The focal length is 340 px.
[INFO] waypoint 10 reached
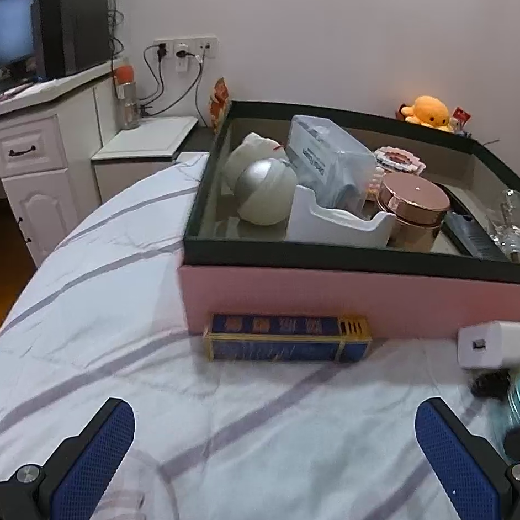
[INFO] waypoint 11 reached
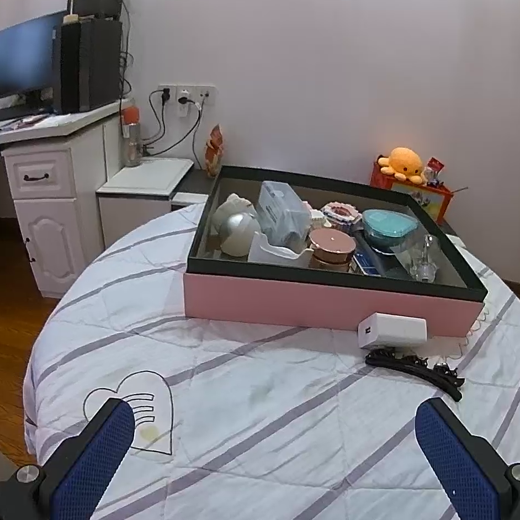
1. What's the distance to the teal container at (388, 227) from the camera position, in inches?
14.6 inches
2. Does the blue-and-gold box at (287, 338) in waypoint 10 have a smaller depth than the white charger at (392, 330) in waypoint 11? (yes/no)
yes
